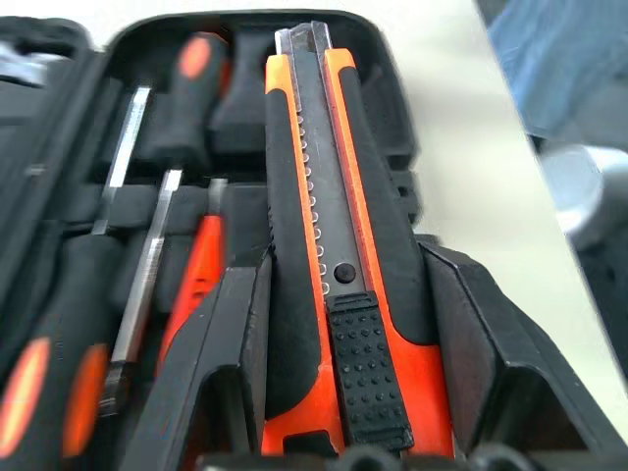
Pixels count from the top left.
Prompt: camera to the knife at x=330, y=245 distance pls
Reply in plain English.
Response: 0.11 metres from the camera.

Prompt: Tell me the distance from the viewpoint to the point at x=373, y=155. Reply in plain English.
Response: About 0.12 metres.

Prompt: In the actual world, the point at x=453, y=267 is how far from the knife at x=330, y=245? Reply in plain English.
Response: I get 0.04 metres.

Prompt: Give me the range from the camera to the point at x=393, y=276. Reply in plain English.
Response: About 0.10 metres from the camera.

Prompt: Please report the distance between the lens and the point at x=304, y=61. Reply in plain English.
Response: The camera is 0.16 metres from the point at x=304, y=61.

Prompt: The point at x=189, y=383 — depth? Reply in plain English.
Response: I'd say 0.06 metres.

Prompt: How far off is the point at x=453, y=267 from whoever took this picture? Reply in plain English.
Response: Maybe 0.08 metres.

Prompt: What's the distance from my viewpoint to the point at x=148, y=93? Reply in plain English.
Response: That's 0.19 metres.

